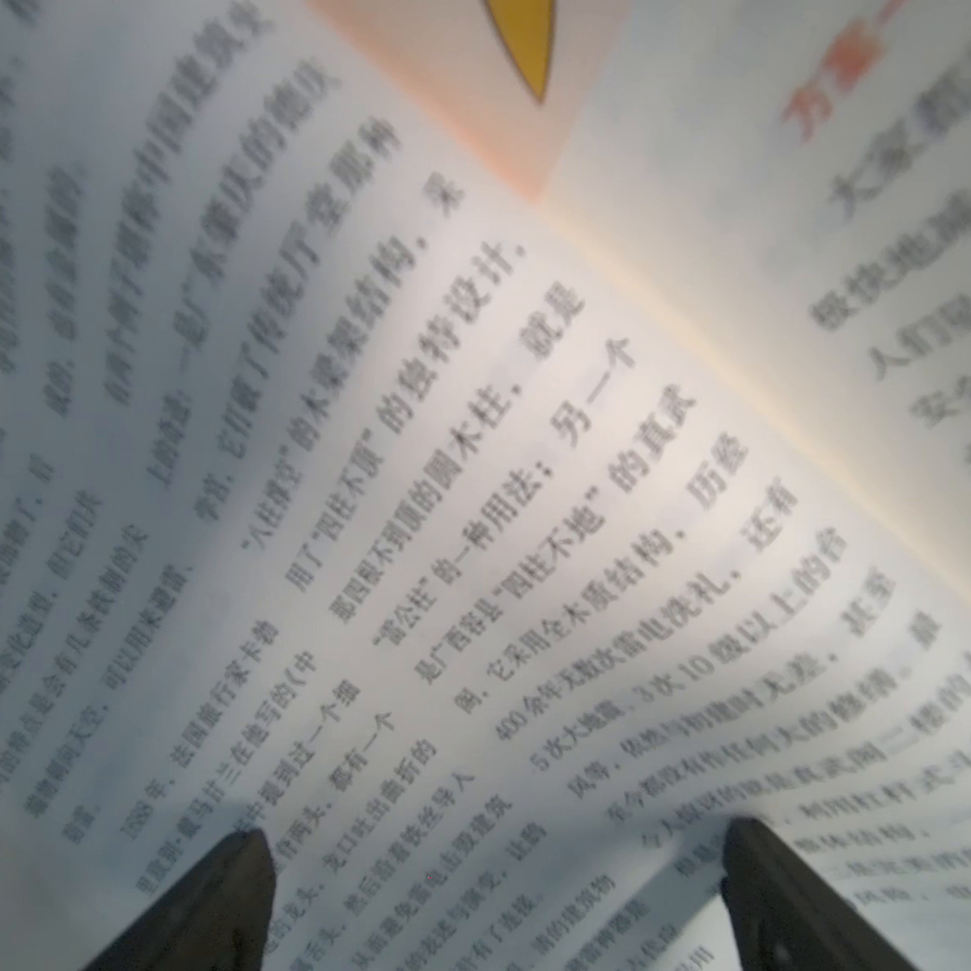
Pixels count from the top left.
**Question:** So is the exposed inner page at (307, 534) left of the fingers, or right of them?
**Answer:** left

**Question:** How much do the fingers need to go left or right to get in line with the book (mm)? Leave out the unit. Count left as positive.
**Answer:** 3

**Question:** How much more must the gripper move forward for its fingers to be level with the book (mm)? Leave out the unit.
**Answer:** 6

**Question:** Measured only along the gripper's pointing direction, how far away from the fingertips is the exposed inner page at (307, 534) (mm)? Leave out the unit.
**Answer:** 8

